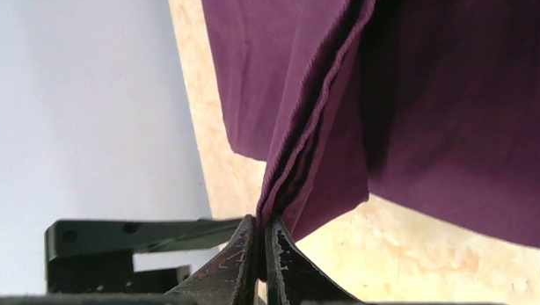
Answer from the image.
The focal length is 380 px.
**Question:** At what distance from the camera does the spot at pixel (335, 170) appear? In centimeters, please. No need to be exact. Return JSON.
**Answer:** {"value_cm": 18}

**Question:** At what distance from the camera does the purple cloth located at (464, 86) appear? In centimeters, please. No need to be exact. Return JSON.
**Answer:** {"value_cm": 18}

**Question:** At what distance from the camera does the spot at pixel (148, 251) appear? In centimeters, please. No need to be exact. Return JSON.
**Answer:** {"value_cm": 24}

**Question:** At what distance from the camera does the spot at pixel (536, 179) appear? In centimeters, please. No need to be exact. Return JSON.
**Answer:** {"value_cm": 15}

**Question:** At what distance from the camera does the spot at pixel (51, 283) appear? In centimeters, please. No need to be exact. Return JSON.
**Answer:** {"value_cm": 21}

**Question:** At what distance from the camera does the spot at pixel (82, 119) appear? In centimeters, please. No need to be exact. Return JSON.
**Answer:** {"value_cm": 80}

